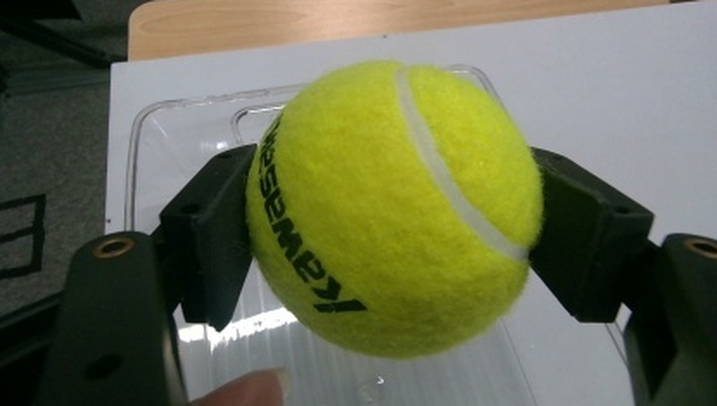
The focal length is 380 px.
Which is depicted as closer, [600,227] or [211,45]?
[600,227]

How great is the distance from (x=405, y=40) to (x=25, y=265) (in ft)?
3.353

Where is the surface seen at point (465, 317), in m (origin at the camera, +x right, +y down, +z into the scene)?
(0.022, 0.023, 0.077)

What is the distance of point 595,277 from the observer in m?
0.079

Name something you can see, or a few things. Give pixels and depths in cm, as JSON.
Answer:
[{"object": "tray", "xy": [185, 135], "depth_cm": 19.1}]

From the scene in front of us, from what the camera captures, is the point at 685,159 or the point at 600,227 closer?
the point at 600,227

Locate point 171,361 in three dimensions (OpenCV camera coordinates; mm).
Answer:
(-26, 22, 52)

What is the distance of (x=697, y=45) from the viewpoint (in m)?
0.327

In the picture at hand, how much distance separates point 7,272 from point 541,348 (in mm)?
1113

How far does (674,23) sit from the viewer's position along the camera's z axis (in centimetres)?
34.0

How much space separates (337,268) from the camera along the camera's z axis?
75 millimetres

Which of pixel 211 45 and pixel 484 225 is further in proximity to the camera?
pixel 211 45

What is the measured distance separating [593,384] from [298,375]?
150 millimetres

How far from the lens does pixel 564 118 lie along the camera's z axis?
274 mm

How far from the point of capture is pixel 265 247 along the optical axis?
0.285 ft

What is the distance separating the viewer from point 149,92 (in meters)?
0.259

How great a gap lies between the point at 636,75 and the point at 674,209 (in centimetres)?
12.6

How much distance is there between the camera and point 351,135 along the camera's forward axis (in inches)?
2.88
